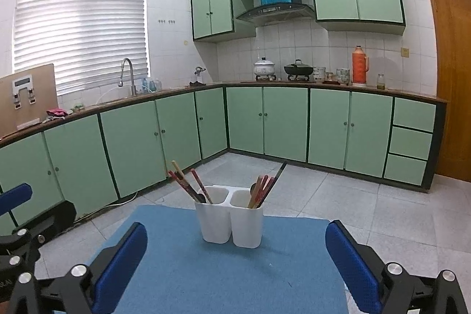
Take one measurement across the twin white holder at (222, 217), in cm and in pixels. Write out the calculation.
Actual span ≈ 14.6 cm
Edges: (196, 212), (263, 220)
Span in the image = √((263 - 196)² + (220 - 212)²) = 67 px
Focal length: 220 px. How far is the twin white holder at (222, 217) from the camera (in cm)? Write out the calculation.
Depth = focal length · actual span / span in the image = 220 · 14.6 / 67 = 47.9 cm
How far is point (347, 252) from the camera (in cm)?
9.1
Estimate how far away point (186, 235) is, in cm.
53.4
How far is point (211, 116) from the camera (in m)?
2.230
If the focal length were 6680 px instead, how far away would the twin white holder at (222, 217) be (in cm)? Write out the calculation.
Depth = focal length · actual span / span in the image = 6680 · 14.6 / 67 = 1455.6 cm
